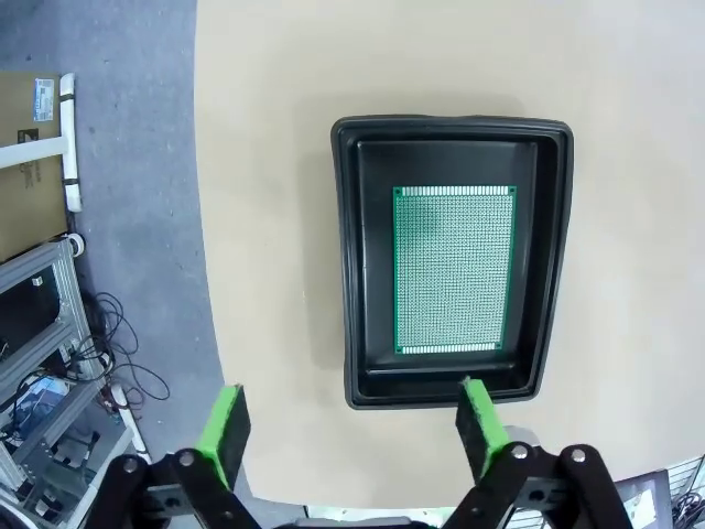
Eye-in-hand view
> What's the depth of the spot at x=597, y=78 in this frame (meters)? Digits only.
0.204
> the spot at x=491, y=255 further than 0.1 m from cam
Reply YES or NO.
YES.
> Would the spot at x=137, y=40 be more than 0.51 m from the camera in this shot? Reply YES or NO.
YES.
> Is the spot at x=313, y=229 nearer to the camera than the spot at x=426, y=457, or the other way round?
spot at x=313, y=229
> Estimate how far from the lens the spot at x=318, y=251 is. Answer in meters. Digits only.
0.257
> For this image, determine the depth of the spot at x=190, y=195. Answer in meters. Digits only.
1.120
> Give me the direct distance from the spot at x=190, y=195 to the spot at x=491, y=255. Answer in meters. Digits only.
1.070
